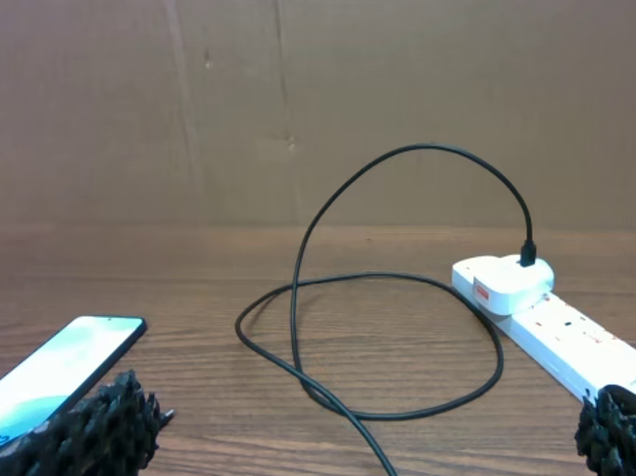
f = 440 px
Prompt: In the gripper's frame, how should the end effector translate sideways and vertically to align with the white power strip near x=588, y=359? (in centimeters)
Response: right by 15.7; down by 14.7

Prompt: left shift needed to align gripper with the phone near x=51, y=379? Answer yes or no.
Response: Yes

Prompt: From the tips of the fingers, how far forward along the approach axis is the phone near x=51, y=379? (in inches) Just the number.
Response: 8.0

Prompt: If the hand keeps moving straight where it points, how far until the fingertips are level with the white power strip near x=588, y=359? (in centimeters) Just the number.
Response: 19.6

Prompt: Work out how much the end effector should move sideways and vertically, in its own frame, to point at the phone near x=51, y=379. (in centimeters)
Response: left by 26.7; down by 17.6

